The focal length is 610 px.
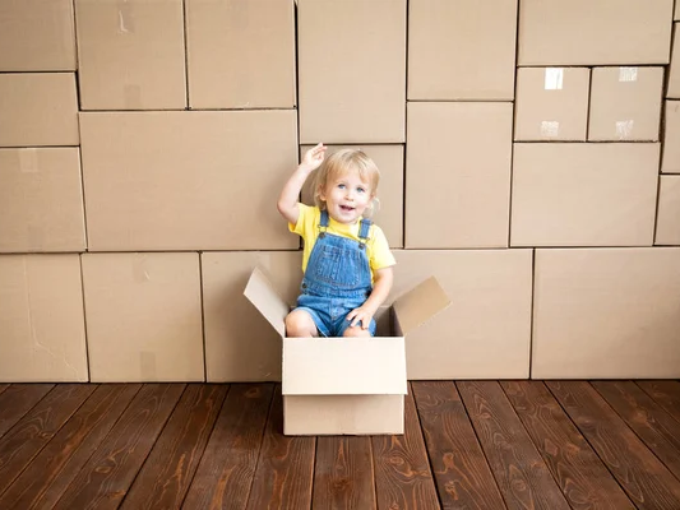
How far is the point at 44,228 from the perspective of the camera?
1860 mm

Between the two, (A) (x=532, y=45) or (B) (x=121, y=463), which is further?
(A) (x=532, y=45)

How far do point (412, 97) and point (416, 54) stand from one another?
0.12 metres

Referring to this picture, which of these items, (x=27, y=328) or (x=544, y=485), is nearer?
(x=544, y=485)

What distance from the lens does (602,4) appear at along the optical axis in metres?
1.77

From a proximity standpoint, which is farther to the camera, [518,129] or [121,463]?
[518,129]

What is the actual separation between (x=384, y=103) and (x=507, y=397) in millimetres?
955

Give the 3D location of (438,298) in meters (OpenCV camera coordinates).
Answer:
(0.26, 0.12, 1.63)

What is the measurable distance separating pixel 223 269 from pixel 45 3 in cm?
93

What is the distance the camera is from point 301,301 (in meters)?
1.79

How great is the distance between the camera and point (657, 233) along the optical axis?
1895mm

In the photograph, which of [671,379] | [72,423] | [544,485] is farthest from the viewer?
[671,379]

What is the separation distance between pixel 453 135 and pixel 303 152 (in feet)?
1.49

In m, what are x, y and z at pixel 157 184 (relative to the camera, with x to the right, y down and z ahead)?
(-0.55, -0.21, 1.84)

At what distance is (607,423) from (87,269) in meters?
1.59

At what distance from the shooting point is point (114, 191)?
184 centimetres

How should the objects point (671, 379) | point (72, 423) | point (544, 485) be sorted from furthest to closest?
1. point (671, 379)
2. point (72, 423)
3. point (544, 485)

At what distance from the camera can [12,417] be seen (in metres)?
1.71

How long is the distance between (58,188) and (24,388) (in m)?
0.65

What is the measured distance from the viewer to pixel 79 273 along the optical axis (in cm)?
189

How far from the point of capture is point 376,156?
1830 millimetres

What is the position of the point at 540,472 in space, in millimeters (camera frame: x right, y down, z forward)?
(470, 511, 1431)

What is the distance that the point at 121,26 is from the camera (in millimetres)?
1764
